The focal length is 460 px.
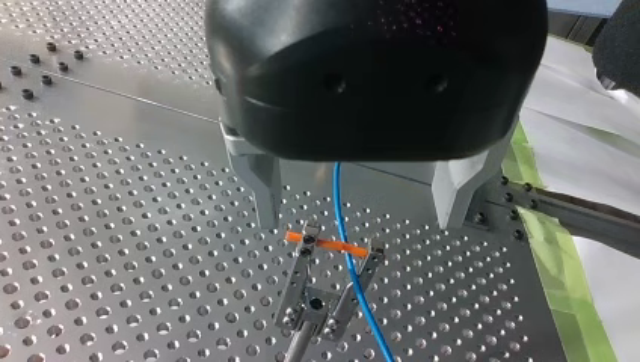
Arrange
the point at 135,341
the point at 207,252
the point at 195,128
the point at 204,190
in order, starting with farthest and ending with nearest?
the point at 195,128 → the point at 204,190 → the point at 207,252 → the point at 135,341

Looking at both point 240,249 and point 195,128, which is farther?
point 195,128

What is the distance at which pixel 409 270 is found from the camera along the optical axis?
396 mm

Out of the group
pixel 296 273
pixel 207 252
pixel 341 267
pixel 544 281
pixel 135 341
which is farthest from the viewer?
pixel 544 281

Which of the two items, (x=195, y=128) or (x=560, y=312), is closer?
(x=560, y=312)

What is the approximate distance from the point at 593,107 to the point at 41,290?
2.852ft

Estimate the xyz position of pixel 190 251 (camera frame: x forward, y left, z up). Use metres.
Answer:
(0.352, 0.103, -0.043)

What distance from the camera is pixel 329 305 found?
20.0cm

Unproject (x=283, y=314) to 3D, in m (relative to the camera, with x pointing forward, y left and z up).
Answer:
(0.201, 0.019, -0.052)

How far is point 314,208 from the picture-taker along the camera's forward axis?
0.42m

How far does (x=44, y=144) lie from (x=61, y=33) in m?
0.20

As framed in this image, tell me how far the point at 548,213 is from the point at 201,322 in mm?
404

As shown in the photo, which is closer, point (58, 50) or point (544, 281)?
point (544, 281)

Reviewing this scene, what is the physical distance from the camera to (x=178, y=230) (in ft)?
1.20

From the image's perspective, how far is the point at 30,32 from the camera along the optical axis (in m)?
0.52

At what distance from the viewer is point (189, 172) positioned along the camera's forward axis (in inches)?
16.35

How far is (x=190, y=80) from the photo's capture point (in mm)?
527

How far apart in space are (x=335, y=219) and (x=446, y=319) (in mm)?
127

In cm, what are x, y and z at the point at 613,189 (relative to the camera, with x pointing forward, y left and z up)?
(59.5, -37.2, 0.8)

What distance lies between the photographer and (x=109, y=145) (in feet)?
1.36

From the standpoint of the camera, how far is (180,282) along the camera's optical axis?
0.33 metres

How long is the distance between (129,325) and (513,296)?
314 mm

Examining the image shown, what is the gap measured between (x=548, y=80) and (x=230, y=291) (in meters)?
0.77
